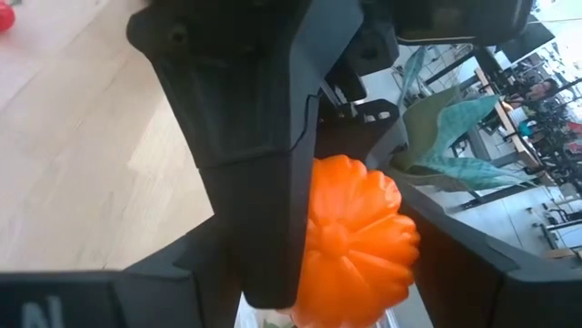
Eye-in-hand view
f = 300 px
(1) Find the real distance, not the image one, between pixel 50,54 and pixel 538,138. Use cm.
Solution: 377.7
(2) Depth check: is pixel 445,19 in front of pixel 233,191 from the camera's point of view?
Solution: No.
(3) Does pixel 85,152 appear closer to the camera than pixel 553,53 in this picture?
Solution: Yes.
(4) Where along the depth axis is pixel 538,138, counting from the camera? Use cm.
Solution: 290.2
(5) What distance is there between pixel 85,152 and pixel 462,210? Use cm.
Solution: 349.1
(6) What's the camera's distance to pixel 50,54? Use cm.
Solution: 26.4
(7) Camera distance of pixel 462,210? Use cm.
Solution: 306.9
